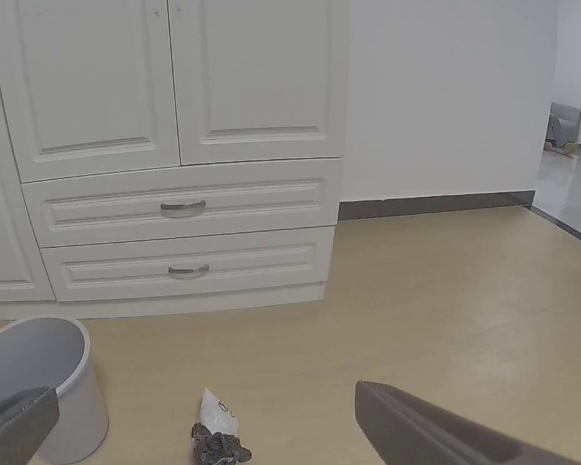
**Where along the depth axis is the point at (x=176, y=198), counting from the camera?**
72.7 cm, roughly.

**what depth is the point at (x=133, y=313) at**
It's 85.0 cm away.

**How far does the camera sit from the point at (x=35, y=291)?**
71.8 cm, roughly.

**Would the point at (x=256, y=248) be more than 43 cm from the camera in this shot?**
Yes

